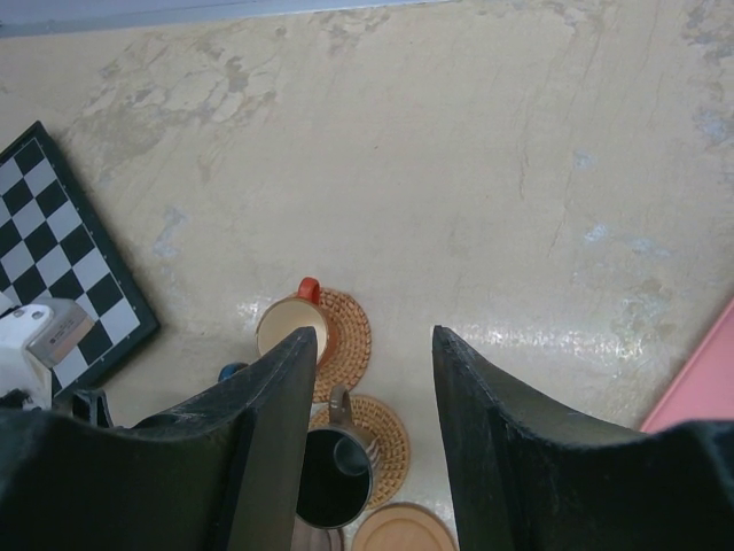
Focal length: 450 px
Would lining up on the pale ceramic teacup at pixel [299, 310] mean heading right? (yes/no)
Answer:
no
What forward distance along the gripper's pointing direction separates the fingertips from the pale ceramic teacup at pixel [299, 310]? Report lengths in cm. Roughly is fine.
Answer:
14
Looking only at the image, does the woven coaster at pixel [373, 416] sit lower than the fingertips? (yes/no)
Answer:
yes
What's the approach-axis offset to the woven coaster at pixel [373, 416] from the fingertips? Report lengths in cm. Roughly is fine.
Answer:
8
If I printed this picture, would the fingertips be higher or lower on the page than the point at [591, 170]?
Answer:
lower
